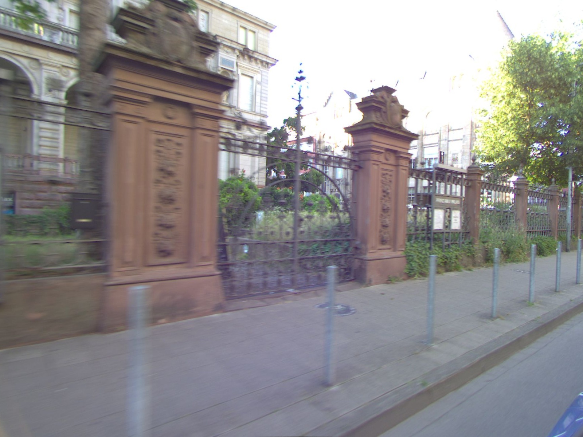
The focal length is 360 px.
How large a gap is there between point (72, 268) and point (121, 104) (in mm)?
1803

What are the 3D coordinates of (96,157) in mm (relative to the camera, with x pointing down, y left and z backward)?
(-711, 2355, -4439)

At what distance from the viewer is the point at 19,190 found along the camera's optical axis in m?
3.44

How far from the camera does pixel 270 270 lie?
7.32m

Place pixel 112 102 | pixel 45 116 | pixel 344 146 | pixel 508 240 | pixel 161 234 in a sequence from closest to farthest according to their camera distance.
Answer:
pixel 45 116
pixel 112 102
pixel 161 234
pixel 344 146
pixel 508 240

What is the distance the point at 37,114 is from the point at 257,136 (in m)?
2.57

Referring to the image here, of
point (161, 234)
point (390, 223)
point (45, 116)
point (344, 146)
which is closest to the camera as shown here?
point (45, 116)

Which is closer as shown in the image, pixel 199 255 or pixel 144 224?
pixel 144 224

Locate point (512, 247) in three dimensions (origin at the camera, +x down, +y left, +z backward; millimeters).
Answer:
(823, -6426, -10355)

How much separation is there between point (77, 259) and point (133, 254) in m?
0.77

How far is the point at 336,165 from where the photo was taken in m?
6.23

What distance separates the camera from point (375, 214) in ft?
21.6

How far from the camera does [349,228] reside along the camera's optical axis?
648cm

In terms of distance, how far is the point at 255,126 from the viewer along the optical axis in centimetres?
516

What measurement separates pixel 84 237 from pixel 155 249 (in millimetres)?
738

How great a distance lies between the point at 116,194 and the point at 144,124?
0.82 metres

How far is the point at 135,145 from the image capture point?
398 centimetres

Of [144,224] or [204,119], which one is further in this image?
[204,119]

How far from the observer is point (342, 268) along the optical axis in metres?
6.93

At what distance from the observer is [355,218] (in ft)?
21.7

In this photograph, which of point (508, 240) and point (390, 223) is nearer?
point (390, 223)

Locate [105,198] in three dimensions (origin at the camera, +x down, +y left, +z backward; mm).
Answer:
(-209, 1991, -3922)

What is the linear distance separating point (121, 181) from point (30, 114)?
97 centimetres
